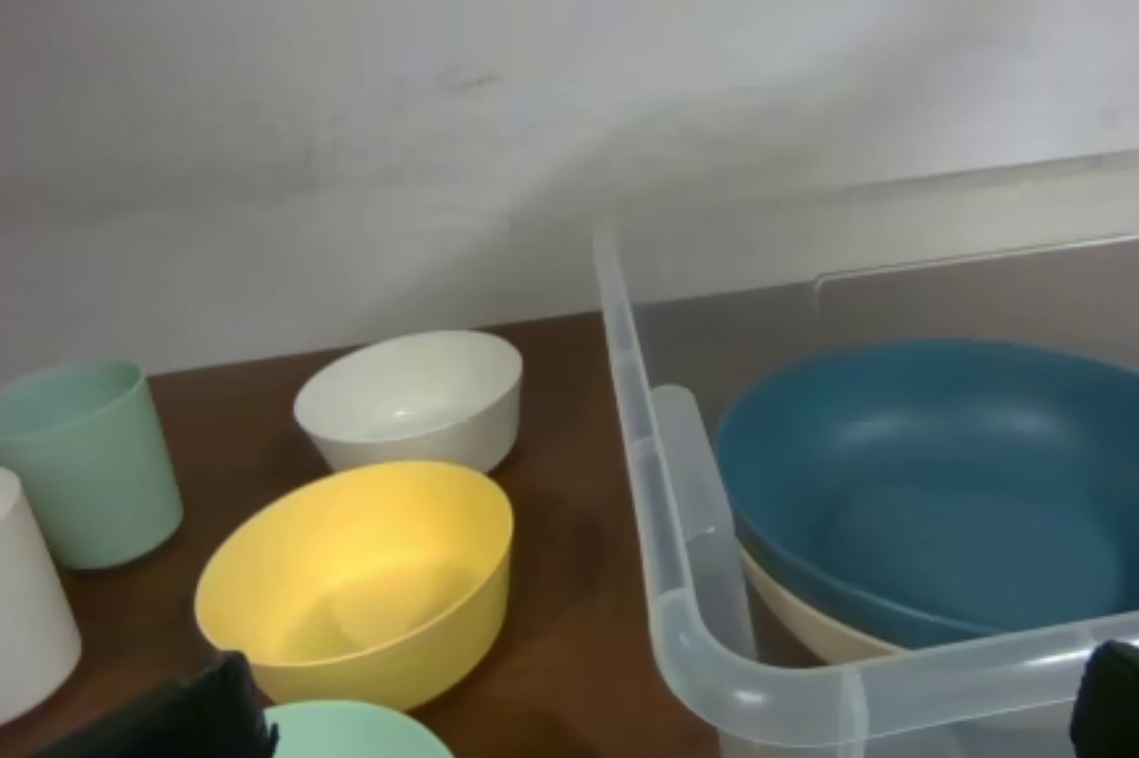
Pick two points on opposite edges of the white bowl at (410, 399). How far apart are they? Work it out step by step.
Physical size ~ 12.1 cm
Opposite edges: (295, 401), (518, 401)
Size in pixels = 518 - 295 = 223 px
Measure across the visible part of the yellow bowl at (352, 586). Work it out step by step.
Physical size ~ 11.4 cm
Opposite edges: (204, 575), (505, 589)
Size in pixels = sqrt((505 - 204)**2 + (589 - 575)**2) = 301 px
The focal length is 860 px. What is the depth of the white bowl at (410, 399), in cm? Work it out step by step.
Depth = focal length * physical size / size in pixels = 860 * 12.1 / 223 = 46.7 cm
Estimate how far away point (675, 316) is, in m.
0.388
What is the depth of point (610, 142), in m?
0.586
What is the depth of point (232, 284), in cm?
59.6
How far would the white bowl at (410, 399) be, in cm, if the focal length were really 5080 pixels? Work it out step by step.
Depth = focal length * physical size / size in pixels = 5080 * 12.1 / 223 = 275.6 cm
